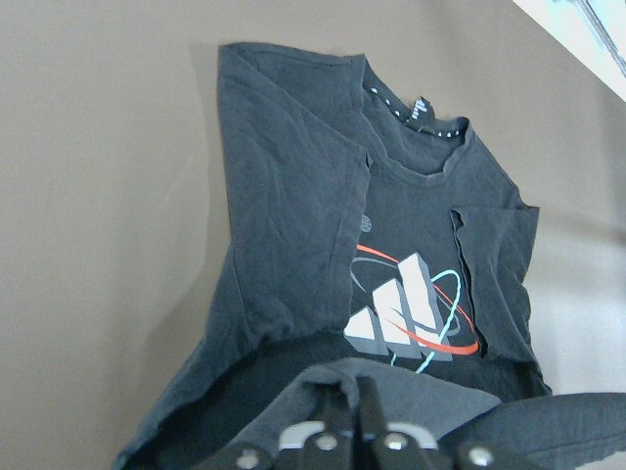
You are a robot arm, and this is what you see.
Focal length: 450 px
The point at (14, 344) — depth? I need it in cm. Approximately 26.5 cm.
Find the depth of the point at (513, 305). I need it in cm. Approximately 59.5 cm.
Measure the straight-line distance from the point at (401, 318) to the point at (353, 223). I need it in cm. Approximately 11.0 cm.
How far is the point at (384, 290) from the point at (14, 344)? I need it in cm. Approximately 31.7 cm.
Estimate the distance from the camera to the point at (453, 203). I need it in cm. Approximately 56.9 cm.
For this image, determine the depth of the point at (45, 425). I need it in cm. Approximately 26.6 cm.
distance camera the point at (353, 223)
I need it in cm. Approximately 45.2 cm.
